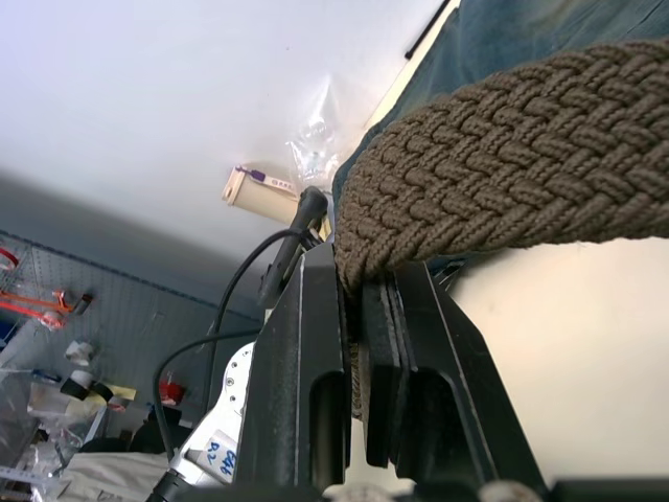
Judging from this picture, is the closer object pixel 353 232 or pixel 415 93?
pixel 353 232

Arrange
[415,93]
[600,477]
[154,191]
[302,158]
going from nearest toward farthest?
1. [600,477]
2. [415,93]
3. [302,158]
4. [154,191]

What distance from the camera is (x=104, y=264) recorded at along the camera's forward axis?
0.983 metres

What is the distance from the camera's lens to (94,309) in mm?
1108

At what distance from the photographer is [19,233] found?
3.096 feet

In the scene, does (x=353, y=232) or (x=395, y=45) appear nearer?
(x=353, y=232)

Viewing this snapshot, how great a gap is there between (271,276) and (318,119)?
0.981 feet

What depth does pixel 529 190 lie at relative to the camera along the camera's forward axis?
62mm

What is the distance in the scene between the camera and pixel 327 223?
2.010 feet

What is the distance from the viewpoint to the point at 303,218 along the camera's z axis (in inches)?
24.62

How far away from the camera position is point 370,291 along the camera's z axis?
6.9cm

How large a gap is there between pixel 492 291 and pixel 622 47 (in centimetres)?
21.9

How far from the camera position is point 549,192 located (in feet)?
0.200

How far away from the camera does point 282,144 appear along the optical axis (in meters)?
0.797

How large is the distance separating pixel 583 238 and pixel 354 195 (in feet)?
0.126

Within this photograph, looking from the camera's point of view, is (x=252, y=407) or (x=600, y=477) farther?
(x=600, y=477)

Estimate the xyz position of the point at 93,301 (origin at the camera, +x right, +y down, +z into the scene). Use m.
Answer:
(-0.630, 0.159, 1.083)

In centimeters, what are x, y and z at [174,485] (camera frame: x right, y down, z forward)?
(-10.5, 16.7, 27.4)

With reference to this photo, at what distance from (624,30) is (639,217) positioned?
9.52 inches

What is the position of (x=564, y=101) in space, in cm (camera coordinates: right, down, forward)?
(3.8, -2.2, 6.4)

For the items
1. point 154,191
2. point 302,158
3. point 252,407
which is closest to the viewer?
point 252,407
